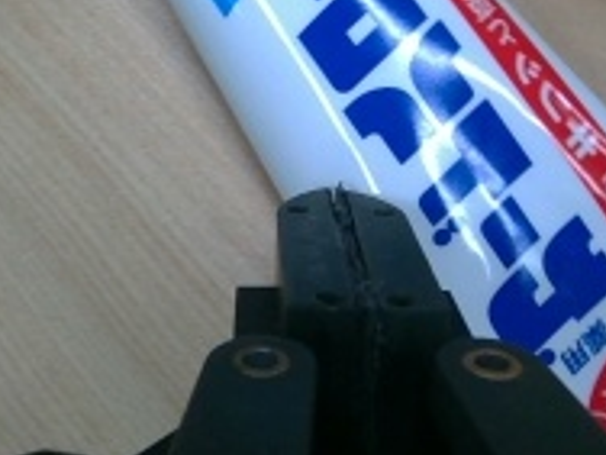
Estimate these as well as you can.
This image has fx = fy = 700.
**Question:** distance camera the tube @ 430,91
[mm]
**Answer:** approx. 107 mm

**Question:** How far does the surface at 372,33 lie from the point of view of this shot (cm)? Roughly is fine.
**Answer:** approx. 11 cm

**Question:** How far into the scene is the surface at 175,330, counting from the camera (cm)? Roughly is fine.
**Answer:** approx. 13 cm

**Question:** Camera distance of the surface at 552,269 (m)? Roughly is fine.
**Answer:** approx. 0.10 m

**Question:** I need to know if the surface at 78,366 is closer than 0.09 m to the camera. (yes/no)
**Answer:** no

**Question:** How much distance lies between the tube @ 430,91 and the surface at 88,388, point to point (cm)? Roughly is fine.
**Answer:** approx. 8 cm

